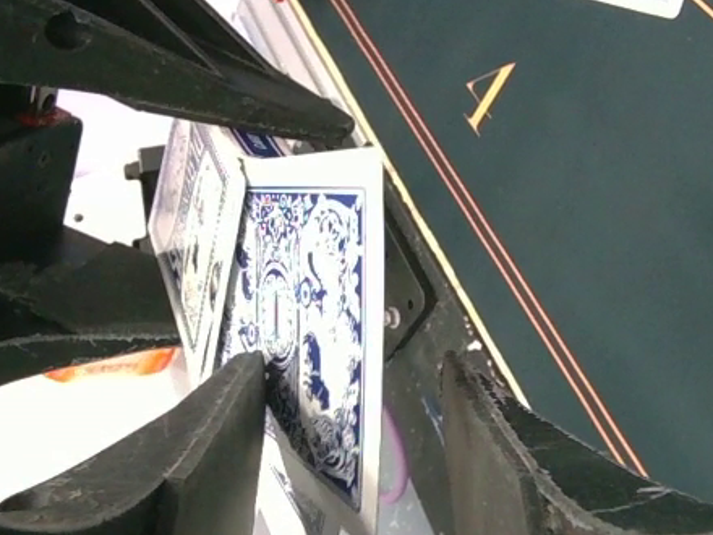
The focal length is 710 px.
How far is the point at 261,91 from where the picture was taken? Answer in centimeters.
18.0 centimetres.

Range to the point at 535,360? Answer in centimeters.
36.0 centimetres.

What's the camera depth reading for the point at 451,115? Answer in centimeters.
41.0 centimetres.

